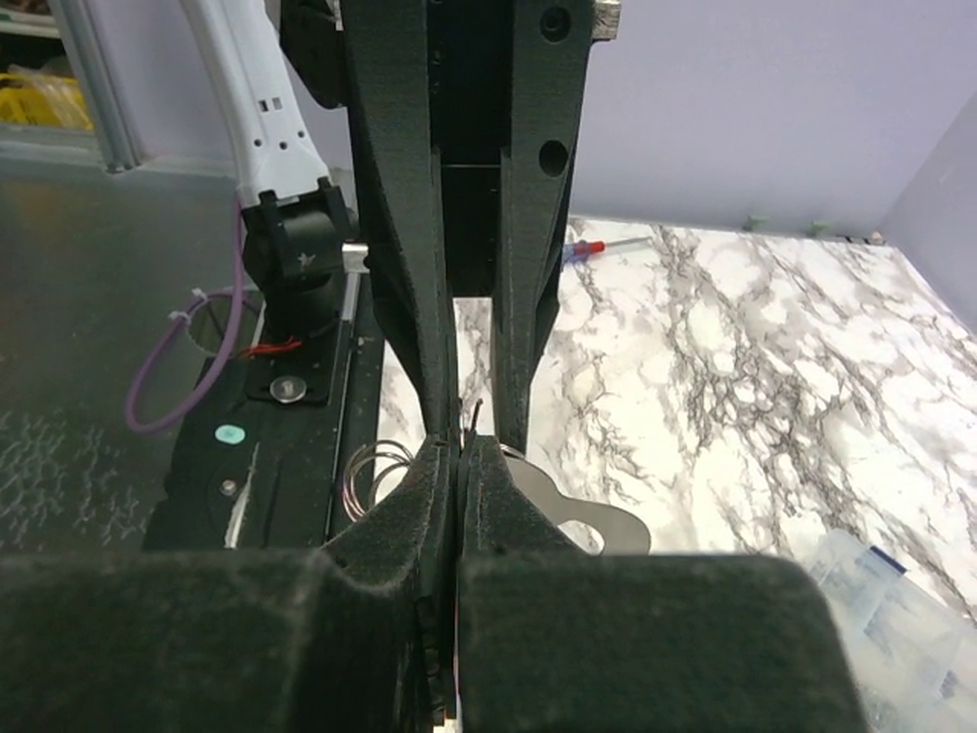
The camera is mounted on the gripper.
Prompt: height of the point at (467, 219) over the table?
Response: Its height is 30.6 cm.

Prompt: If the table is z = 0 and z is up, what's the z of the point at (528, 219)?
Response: It's 32.9 cm up.

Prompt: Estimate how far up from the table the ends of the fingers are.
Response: The drop is 29.4 cm.

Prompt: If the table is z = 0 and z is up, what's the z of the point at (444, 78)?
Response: It's 34.8 cm up.

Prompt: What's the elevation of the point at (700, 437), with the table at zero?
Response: Its height is 0.0 cm.

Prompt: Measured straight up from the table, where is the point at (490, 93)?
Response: It's 34.5 cm up.

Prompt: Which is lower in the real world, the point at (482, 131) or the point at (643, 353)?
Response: It's the point at (643, 353).

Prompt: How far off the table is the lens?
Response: The camera is at 41.6 cm.

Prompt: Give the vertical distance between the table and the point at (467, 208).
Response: It's 31.0 cm up.

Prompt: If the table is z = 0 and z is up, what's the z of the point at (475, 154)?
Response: It's 32.7 cm up.

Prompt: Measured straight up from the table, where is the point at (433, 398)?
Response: Its height is 29.8 cm.

